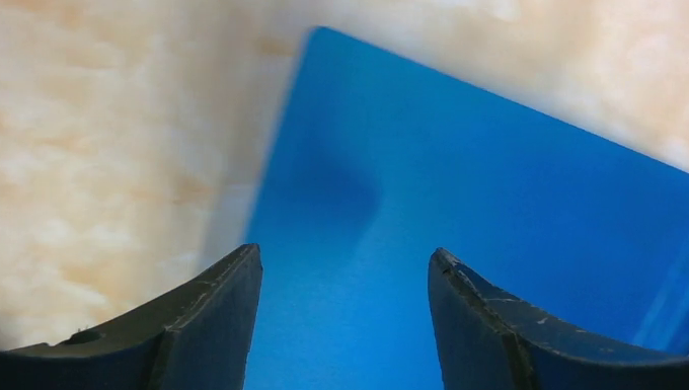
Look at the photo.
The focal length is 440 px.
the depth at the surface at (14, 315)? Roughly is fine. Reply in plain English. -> Looks like 20 cm.
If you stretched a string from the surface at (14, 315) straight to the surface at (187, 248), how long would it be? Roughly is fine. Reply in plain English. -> It's about 8 cm.
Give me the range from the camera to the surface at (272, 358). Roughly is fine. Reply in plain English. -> Roughly 22 cm.
